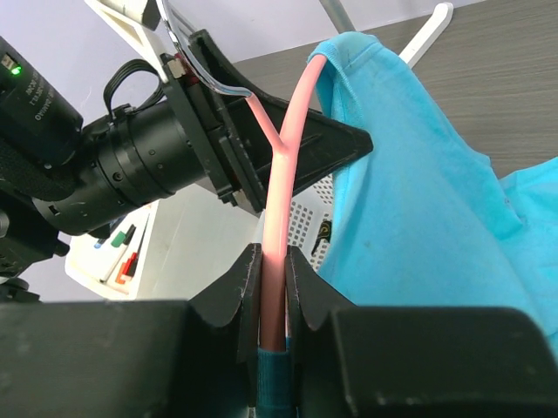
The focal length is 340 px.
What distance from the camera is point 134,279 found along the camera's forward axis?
444mm

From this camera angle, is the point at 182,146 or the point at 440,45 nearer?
the point at 182,146

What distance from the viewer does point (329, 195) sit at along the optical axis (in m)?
0.576

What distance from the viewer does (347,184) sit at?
7.94 inches

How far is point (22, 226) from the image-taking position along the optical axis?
0.690 ft

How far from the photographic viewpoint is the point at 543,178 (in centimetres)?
41.7

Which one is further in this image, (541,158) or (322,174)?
(541,158)

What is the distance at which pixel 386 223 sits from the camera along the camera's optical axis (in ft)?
0.656

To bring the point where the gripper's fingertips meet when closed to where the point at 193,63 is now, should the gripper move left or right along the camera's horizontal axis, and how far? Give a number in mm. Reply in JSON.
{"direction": "left", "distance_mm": 39}

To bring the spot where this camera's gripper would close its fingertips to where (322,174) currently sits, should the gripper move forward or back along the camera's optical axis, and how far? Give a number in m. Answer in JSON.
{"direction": "forward", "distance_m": 0.065}

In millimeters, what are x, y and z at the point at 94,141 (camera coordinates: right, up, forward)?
(-112, 40, 204)

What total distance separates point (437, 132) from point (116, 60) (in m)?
0.834

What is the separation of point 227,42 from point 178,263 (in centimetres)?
73.5

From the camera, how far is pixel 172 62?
17.8 centimetres

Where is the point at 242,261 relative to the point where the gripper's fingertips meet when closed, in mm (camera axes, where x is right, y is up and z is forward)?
(-10, 0, -33)

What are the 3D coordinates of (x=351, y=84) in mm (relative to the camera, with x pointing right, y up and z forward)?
(45, 78, 213)

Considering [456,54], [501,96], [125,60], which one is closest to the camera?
[501,96]

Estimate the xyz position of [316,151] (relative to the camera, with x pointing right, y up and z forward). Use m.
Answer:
(0.022, 0.035, 0.209)

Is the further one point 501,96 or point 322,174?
point 501,96

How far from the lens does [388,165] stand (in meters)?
0.214

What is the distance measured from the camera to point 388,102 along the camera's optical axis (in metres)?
0.225

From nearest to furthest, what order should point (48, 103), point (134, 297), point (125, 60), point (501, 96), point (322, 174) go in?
point (48, 103) < point (322, 174) < point (134, 297) < point (501, 96) < point (125, 60)

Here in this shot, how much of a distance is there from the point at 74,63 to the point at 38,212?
2.314ft

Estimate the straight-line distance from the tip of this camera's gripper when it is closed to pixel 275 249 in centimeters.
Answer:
2.6

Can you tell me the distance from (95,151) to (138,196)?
3.5 centimetres

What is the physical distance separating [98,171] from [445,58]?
60.4 cm

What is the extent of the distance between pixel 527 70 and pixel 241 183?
0.526 meters
